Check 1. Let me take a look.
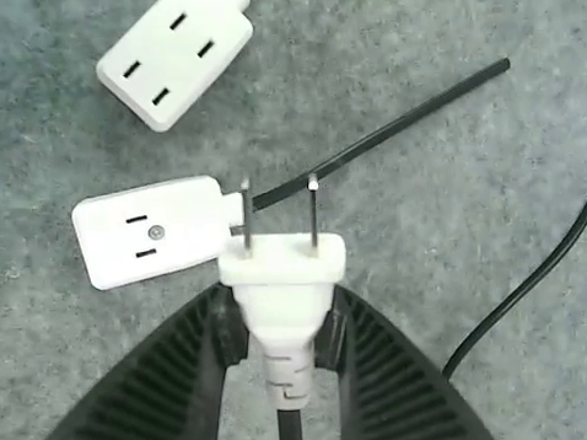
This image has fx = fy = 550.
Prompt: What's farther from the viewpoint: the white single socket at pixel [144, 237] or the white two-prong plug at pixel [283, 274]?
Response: The white single socket, it's more distant.

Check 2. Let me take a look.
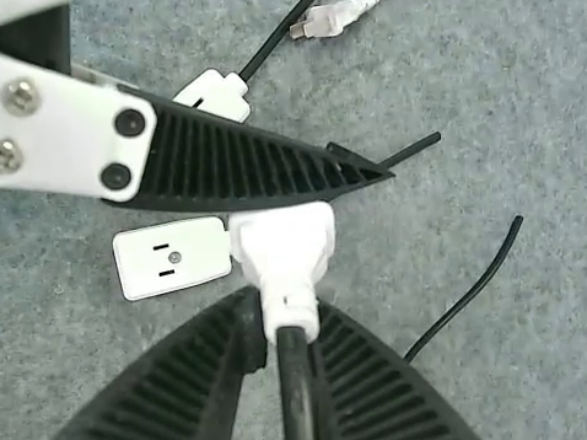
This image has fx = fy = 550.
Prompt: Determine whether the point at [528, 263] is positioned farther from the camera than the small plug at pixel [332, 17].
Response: Yes

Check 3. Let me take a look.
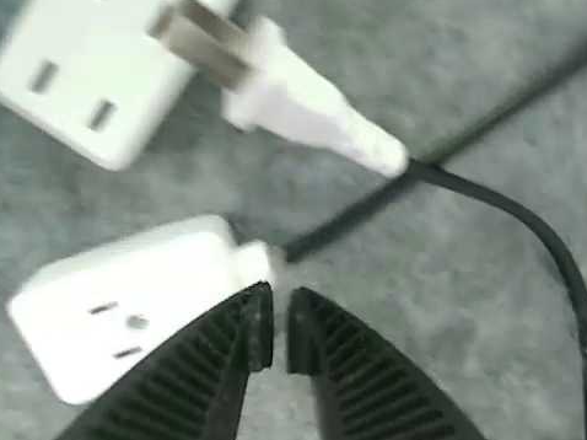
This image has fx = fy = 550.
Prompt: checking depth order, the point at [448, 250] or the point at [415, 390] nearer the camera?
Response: I'd say the point at [415, 390].

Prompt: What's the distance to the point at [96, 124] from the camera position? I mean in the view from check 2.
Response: Its depth is about 11 centimetres.

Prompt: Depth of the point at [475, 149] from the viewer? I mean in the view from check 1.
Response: About 22 centimetres.

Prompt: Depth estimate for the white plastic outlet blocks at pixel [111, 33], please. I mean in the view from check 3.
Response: About 11 centimetres from the camera.

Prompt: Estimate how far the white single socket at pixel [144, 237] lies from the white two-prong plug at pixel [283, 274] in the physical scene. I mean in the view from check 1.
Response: Somewhere around 9 centimetres.

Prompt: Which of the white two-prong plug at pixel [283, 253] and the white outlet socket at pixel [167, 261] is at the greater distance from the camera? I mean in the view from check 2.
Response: That would be the white outlet socket.

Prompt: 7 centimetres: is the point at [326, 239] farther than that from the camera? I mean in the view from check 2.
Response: Yes

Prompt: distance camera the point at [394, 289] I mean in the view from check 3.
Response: 15 centimetres from the camera.

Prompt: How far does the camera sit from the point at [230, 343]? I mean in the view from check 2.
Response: 11 centimetres from the camera.

